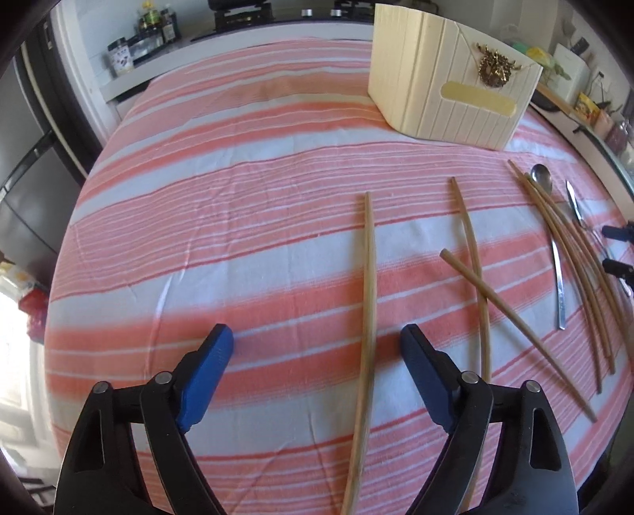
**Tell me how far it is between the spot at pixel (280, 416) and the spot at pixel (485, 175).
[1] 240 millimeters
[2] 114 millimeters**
1

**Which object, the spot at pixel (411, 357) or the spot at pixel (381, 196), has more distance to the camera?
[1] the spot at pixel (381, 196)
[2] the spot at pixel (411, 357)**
1

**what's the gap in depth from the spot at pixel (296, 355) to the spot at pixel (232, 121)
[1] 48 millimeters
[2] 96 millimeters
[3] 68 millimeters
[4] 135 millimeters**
2

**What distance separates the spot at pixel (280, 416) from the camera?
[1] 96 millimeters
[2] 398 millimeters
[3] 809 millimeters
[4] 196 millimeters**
1

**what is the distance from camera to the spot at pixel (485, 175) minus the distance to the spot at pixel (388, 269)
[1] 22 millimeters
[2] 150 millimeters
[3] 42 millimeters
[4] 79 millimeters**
3

